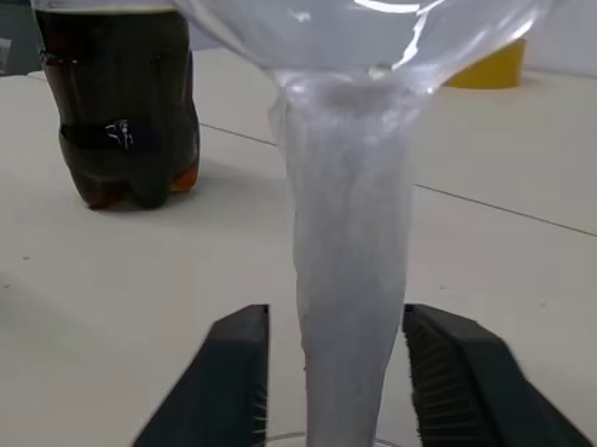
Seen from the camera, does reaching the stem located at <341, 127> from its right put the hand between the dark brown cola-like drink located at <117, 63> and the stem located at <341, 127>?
No.
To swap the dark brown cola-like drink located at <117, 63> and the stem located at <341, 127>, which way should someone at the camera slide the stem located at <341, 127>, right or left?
Left.
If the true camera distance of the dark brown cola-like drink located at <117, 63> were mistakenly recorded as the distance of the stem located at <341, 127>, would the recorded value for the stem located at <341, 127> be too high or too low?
Too high.
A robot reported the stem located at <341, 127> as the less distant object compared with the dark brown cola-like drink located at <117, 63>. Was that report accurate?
Yes.
